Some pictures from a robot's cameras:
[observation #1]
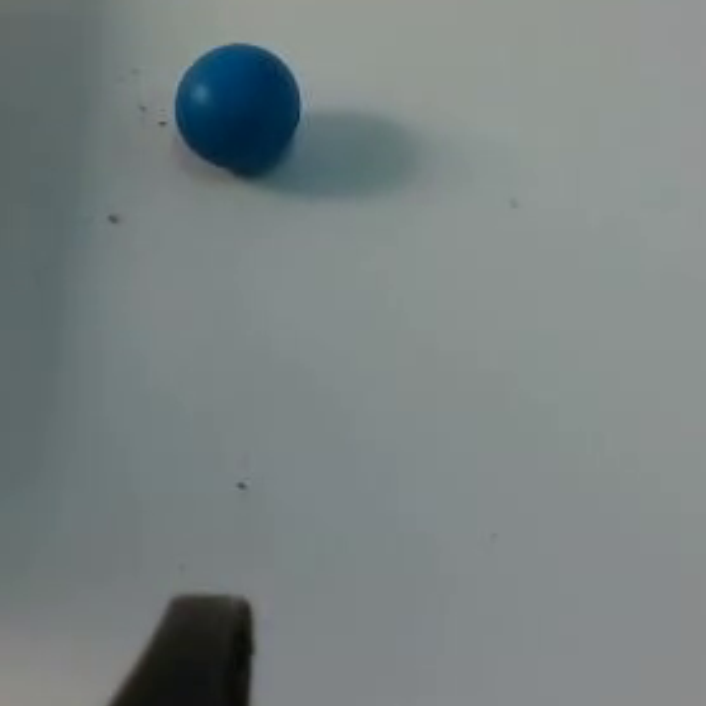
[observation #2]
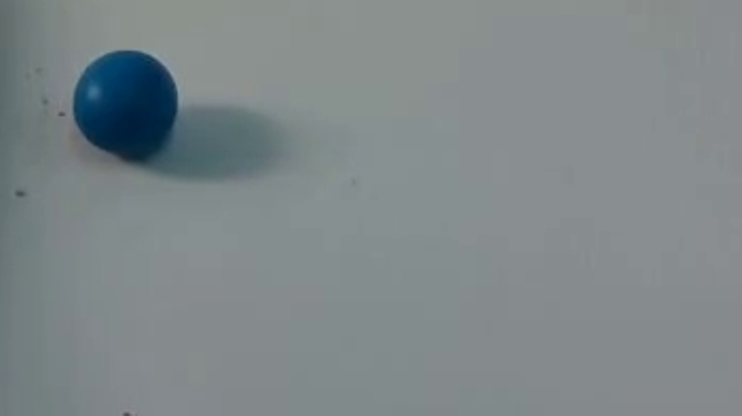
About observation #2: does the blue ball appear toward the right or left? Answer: left
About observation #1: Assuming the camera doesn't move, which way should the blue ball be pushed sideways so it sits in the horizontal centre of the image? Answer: right
